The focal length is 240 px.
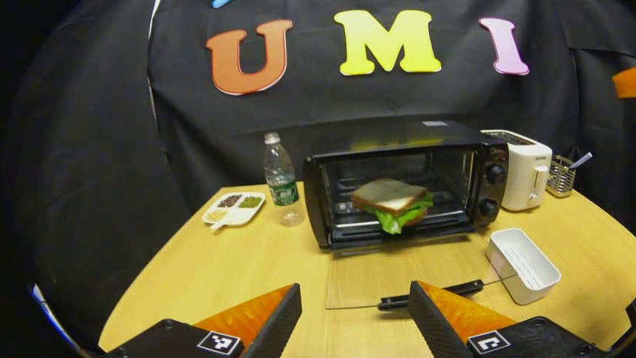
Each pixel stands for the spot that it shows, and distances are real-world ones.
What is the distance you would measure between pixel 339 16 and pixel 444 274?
83.9cm

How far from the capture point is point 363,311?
0.893 ft

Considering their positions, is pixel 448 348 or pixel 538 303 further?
pixel 538 303

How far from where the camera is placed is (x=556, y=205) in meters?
0.345

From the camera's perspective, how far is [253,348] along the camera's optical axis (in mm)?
70

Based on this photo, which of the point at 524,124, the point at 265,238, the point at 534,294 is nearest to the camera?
the point at 534,294

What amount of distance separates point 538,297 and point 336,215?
1.257ft

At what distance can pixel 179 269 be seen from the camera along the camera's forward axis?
0.392 m

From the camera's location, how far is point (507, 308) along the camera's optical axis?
0.192 meters

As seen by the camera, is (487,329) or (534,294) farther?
(534,294)

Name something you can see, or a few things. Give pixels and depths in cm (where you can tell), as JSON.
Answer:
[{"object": "door handle", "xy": [466, 288], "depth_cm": 22.7}, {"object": "wooden table", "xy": [198, 270], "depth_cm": 38.8}, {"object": "electric oven", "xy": [404, 182]}]

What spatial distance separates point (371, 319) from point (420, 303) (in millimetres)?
198

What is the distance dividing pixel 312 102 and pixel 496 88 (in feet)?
2.127

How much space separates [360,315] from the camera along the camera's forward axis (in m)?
0.265

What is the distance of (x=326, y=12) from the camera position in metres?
0.590

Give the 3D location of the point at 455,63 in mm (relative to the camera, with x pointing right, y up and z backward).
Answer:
(438, 453, -604)

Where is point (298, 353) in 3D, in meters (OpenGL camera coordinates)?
(-0.037, -0.246, -0.217)

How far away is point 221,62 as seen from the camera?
658 millimetres
